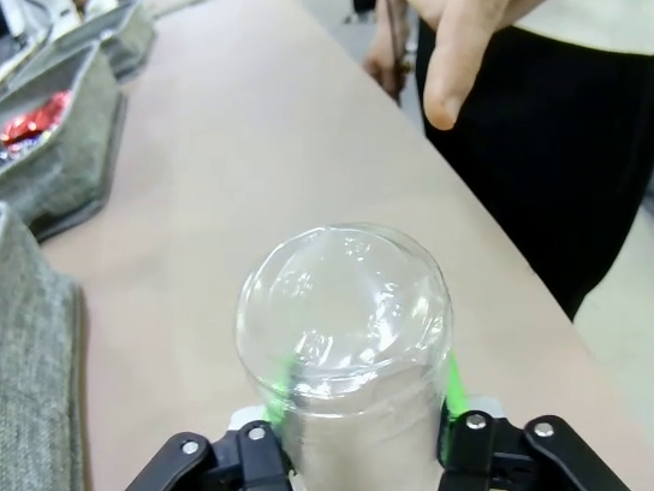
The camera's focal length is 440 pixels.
In terms of distance to the camera, between the spot at (301, 59) and the spot at (589, 436) the larger belongs to the spot at (301, 59).
The spot at (444, 319) sits 107 mm from the camera.
Comparing how far the spot at (65, 15) and the spot at (480, 272) are from the camera, the nearer is the spot at (480, 272).
Relative to the camera, the spot at (100, 318) sits at a depth of 264 mm.
The real-world distance between the spot at (444, 319) and the spot at (24, 102) is approximately 638 mm.
